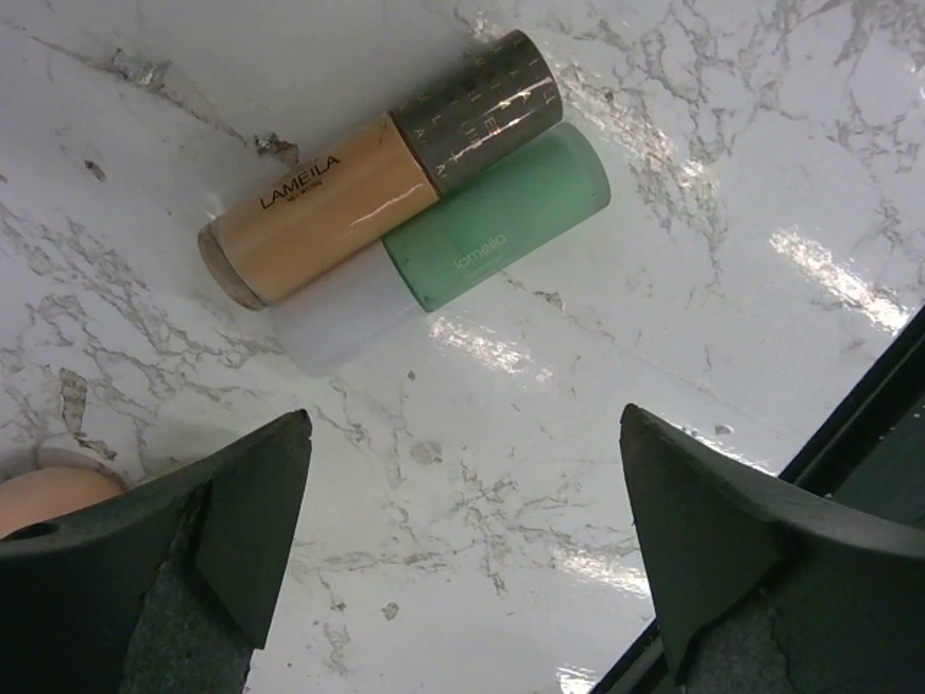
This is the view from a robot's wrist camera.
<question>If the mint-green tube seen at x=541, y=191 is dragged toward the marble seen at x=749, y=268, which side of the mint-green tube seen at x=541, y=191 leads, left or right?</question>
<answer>Right.</answer>
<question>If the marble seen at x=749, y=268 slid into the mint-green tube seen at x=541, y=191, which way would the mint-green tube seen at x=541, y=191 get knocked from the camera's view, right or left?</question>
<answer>Left.</answer>
